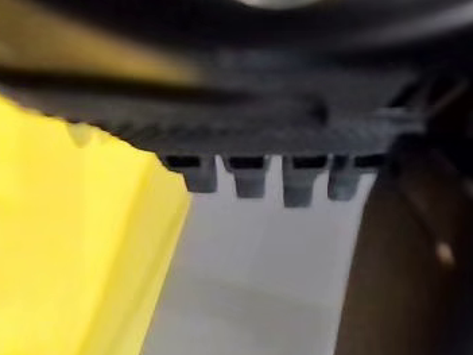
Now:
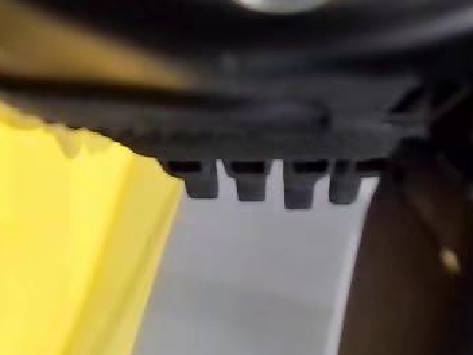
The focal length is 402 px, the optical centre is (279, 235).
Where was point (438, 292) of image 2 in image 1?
on the gripper
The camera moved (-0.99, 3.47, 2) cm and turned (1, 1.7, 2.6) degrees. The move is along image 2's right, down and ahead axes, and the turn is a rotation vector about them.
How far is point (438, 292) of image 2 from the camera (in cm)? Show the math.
Same point in image 1: it moves with the camera, so can't triangulate
Estimated depth ≈ 4.6 cm
